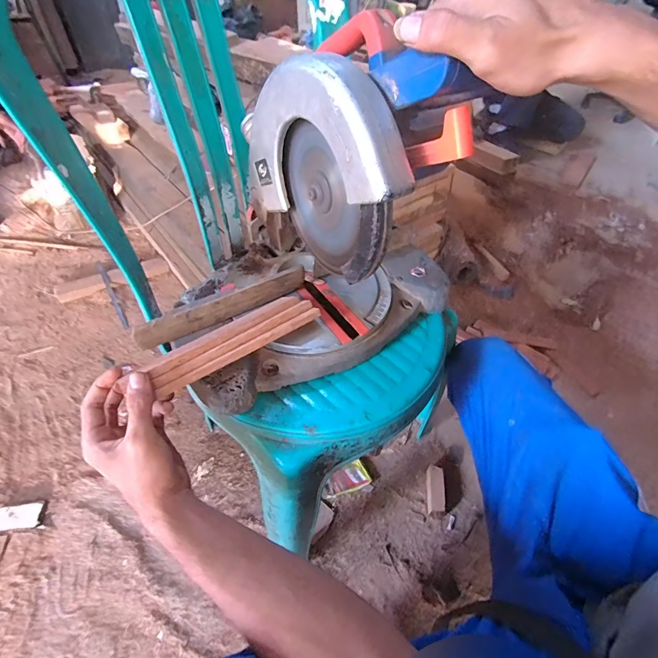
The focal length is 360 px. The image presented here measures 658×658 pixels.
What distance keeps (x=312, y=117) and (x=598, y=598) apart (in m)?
0.584

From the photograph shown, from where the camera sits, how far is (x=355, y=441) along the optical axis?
44.3cm

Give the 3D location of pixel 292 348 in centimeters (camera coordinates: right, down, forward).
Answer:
(-4.5, 2.3, 44.6)

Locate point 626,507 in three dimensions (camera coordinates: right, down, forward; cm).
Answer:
(36.6, 22.0, 44.8)

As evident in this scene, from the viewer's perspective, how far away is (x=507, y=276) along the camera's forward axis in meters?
1.415

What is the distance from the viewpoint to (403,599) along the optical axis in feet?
2.257

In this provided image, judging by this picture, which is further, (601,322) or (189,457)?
(601,322)

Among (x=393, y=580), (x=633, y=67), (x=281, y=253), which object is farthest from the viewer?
(x=393, y=580)

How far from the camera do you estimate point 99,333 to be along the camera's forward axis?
1209mm

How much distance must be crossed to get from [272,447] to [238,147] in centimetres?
42.4

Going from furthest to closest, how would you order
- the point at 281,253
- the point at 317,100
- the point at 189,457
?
the point at 189,457
the point at 281,253
the point at 317,100

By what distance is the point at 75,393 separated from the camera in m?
1.047

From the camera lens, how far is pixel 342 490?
0.812 metres

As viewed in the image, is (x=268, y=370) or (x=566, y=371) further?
(x=566, y=371)

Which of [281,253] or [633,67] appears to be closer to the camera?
[633,67]

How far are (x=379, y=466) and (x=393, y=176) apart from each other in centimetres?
73.0

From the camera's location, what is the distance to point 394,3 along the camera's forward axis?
1105 millimetres

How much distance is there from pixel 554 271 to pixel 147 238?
5.657 feet

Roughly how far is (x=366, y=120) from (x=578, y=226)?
1.889m

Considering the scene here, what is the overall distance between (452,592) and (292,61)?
2.854 feet

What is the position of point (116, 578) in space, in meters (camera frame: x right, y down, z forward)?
(-0.417, 0.491, 0.714)

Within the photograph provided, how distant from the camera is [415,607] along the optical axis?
2.236 ft

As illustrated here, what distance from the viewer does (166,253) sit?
1435 millimetres
